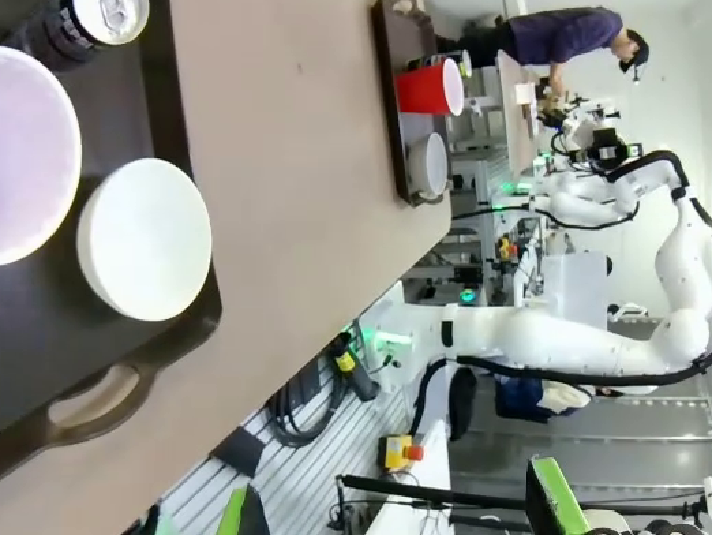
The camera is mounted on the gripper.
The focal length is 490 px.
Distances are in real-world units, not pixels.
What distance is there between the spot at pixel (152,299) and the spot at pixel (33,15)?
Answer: 0.202 meters.
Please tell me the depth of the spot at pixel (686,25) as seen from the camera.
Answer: 3.144 meters.
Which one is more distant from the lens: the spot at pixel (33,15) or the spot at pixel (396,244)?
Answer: The spot at pixel (396,244).
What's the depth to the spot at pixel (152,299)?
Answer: 0.321 meters.
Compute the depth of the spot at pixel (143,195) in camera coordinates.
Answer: 0.314 meters.
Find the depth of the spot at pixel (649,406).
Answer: 3.782 meters.
